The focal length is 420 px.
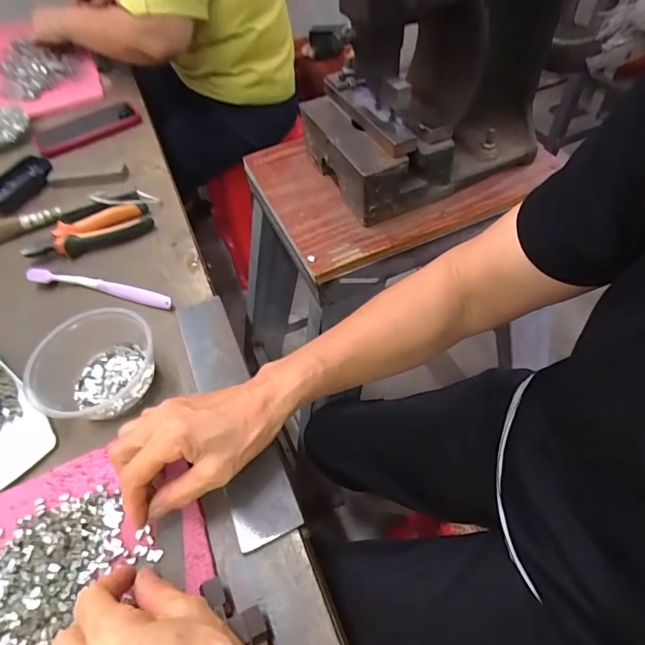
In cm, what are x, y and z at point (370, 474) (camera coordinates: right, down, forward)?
(6.9, 21.6, 59.2)

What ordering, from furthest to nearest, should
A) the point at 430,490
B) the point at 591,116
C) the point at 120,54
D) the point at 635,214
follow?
the point at 591,116, the point at 120,54, the point at 430,490, the point at 635,214

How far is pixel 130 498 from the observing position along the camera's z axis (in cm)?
28.3

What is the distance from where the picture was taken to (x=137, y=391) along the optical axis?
0.378 metres

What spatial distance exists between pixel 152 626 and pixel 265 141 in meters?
1.010

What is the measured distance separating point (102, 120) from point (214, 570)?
0.742m

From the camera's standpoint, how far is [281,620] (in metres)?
0.280

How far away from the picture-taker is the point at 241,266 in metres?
1.368

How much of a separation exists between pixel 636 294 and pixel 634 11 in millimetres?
408

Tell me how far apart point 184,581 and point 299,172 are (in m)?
0.541

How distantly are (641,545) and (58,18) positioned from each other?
43.39 inches

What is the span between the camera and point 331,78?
0.597 m

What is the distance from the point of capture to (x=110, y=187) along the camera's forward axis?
59.6cm

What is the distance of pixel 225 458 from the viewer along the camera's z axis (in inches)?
11.31

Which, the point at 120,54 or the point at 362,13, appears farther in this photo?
the point at 120,54

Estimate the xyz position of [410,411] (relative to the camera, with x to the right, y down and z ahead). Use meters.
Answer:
(0.125, 0.126, 0.587)

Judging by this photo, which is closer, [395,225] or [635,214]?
[635,214]

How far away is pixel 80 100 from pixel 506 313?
0.827 metres

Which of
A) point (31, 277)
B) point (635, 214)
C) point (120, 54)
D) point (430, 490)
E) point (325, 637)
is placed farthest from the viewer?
point (120, 54)

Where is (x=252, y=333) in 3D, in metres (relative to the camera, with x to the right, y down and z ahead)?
(-0.168, 0.028, 1.002)

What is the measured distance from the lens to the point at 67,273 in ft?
1.582

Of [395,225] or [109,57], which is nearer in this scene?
[395,225]

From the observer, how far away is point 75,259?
0.500m
